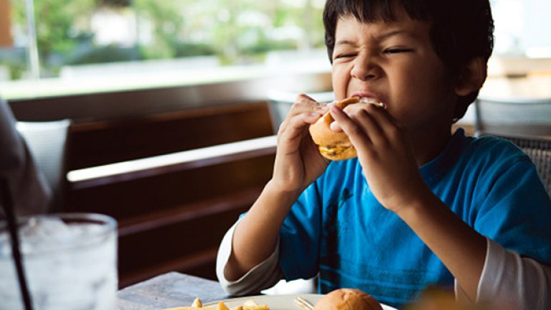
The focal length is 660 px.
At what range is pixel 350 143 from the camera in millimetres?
1167

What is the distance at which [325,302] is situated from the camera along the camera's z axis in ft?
2.92

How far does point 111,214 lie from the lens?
3928 mm

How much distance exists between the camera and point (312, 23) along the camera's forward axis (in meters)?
6.00

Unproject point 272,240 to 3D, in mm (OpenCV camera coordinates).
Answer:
(-5, 165, 1268)

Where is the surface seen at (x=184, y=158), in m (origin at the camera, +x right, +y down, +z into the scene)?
(-0.60, 0.03, 4.35)

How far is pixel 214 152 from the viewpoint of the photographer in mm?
4578

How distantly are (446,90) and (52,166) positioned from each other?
2.24 m

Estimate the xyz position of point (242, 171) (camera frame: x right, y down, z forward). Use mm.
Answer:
(-237, 115, 4680)

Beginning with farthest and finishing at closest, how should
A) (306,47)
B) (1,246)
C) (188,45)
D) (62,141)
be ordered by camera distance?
1. (306,47)
2. (188,45)
3. (62,141)
4. (1,246)

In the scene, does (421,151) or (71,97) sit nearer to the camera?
(421,151)

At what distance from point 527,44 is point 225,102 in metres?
3.43

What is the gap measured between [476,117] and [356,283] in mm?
1990

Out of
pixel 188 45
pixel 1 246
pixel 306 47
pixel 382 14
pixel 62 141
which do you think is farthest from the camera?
pixel 306 47

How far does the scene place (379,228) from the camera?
132 centimetres

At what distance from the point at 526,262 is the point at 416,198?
0.20m

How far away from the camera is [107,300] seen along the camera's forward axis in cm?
67

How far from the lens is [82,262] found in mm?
623

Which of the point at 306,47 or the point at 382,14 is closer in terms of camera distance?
the point at 382,14

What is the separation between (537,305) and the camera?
3.40 feet

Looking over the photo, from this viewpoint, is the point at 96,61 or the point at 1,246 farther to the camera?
the point at 96,61

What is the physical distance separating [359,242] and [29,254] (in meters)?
0.83

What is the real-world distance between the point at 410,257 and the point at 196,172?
3.18m
